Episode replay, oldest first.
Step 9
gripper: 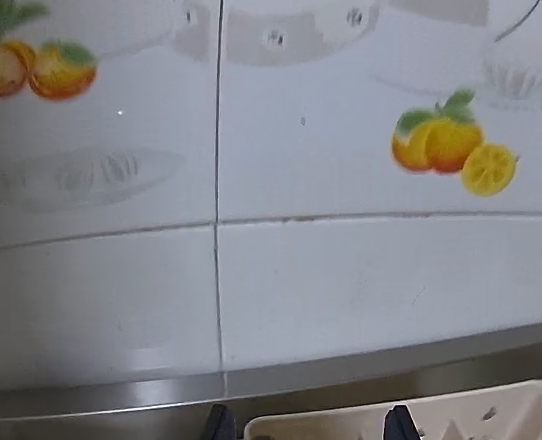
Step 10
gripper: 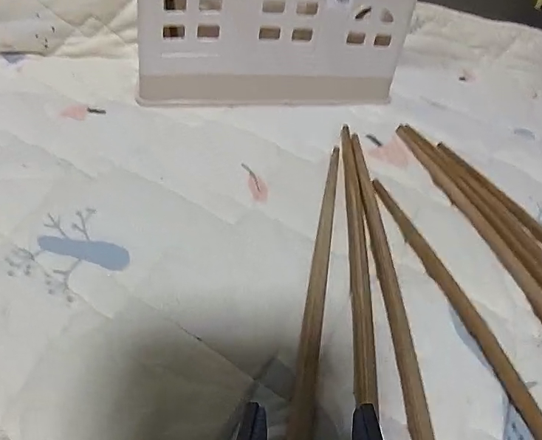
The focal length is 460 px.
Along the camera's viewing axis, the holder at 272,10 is twenty-seven centimetres out.
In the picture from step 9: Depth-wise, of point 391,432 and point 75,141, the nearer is point 391,432.
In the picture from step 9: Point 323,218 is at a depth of twenty-seven centimetres.
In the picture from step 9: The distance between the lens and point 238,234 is twenty-six centimetres.
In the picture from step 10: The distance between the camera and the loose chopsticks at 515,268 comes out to twenty-one centimetres.
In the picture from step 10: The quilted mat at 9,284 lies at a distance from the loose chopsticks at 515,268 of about twenty-four centimetres.
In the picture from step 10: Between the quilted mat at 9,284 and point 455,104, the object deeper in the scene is point 455,104.
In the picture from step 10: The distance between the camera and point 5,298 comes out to seventeen centimetres.
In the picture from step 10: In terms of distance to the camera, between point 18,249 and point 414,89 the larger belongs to point 414,89.
